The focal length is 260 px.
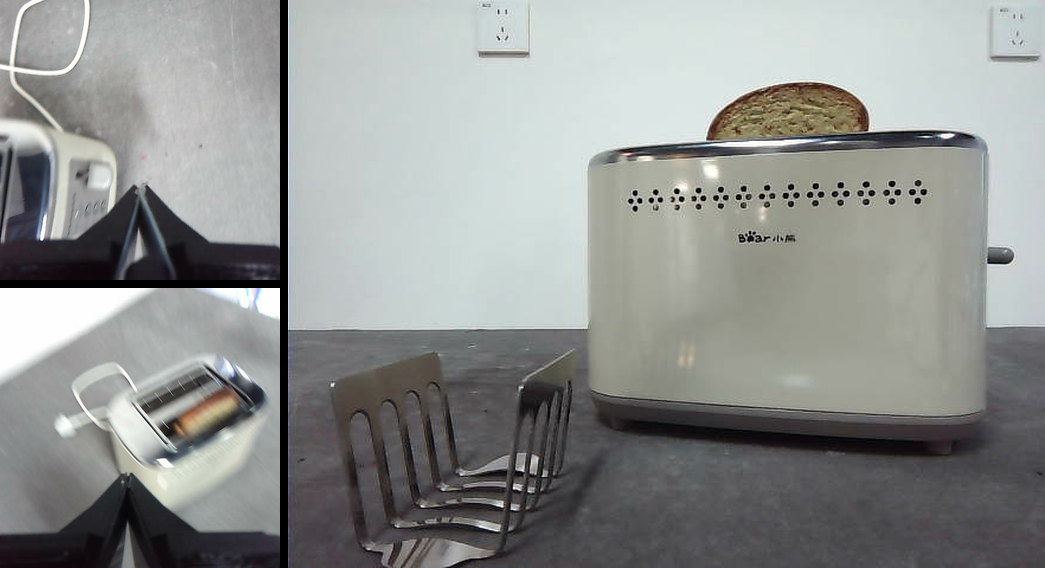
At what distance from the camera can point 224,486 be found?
1.761 feet

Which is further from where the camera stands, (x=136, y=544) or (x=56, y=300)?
(x=56, y=300)

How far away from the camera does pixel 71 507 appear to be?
51.6 cm

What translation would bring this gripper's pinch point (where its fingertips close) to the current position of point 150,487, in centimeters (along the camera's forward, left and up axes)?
(29.7, -2.4, -7.0)

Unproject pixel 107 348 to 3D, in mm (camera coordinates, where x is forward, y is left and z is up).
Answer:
(822, 103, 248)

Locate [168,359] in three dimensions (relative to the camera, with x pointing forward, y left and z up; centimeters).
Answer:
(78.0, -8.4, 19.9)

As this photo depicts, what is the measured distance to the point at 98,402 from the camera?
687 millimetres

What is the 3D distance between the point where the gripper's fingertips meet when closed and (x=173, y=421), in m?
0.281

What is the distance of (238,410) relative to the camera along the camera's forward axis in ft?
1.376

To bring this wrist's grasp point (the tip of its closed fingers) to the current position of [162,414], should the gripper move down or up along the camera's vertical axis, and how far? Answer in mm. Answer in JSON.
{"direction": "up", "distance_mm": 48}

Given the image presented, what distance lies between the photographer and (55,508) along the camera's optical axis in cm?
51.6

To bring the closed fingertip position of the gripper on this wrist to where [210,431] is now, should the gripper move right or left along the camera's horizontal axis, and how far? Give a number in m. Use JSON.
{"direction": "right", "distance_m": 0.110}

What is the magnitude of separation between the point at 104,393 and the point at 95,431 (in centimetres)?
12.8

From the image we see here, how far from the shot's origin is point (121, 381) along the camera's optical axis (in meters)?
0.730

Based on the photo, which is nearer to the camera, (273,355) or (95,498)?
(95,498)

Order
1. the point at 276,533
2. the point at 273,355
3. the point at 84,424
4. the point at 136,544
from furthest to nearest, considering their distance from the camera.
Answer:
the point at 273,355
the point at 84,424
the point at 276,533
the point at 136,544

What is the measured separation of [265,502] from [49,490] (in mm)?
423

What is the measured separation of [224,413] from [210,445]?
0.188ft

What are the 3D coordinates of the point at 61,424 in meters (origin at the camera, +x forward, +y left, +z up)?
(0.623, 0.188, 0.009)

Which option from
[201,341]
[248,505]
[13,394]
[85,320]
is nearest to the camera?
[248,505]

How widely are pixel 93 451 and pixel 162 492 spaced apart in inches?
8.58

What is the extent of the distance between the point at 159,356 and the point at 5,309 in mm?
427

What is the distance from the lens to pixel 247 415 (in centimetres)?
41.4

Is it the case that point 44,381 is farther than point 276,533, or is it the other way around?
point 44,381

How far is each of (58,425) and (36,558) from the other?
60.1cm

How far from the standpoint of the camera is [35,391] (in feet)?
2.370

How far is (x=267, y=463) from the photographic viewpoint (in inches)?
22.19
